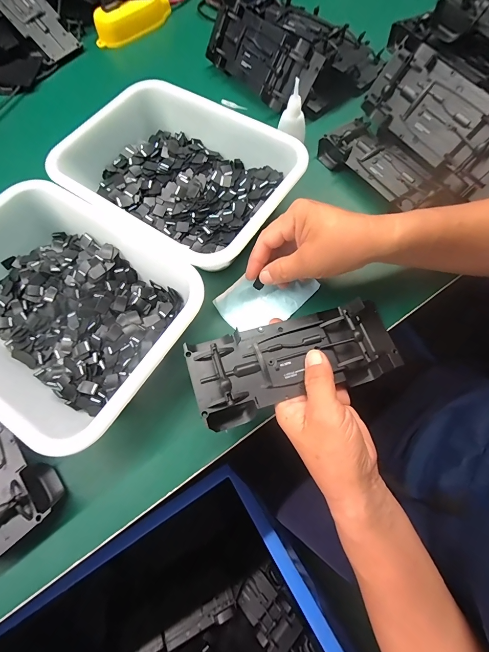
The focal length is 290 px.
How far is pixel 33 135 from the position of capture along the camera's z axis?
0.486m

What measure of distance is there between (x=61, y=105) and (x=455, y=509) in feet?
2.569

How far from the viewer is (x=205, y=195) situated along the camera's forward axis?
36.3 cm

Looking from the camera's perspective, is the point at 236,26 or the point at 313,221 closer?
the point at 313,221

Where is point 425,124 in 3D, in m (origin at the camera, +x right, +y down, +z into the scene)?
(0.203, -0.226, 0.325)

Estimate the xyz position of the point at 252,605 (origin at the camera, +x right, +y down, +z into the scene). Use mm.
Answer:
(17, 560, 582)

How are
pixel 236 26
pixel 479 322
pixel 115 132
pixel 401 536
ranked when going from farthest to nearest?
pixel 479 322 → pixel 236 26 → pixel 115 132 → pixel 401 536

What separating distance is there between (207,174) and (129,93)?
0.132 m

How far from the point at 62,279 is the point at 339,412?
0.302m

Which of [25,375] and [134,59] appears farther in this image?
[134,59]

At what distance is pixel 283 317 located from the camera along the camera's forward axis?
0.306m

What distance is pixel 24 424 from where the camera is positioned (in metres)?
0.215

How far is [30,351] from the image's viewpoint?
0.292 meters

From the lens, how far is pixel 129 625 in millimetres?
492

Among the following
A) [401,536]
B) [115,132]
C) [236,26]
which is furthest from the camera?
[236,26]

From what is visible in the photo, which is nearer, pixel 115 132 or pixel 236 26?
pixel 115 132

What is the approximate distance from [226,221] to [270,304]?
114 mm

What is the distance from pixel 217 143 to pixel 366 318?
28.0 cm

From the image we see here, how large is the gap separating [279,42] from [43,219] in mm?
369

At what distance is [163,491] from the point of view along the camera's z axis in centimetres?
25.4

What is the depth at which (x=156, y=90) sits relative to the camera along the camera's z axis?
35.2 centimetres

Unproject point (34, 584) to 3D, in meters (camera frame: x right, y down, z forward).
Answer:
(-0.168, 0.206, 0.231)

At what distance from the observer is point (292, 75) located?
37.8cm
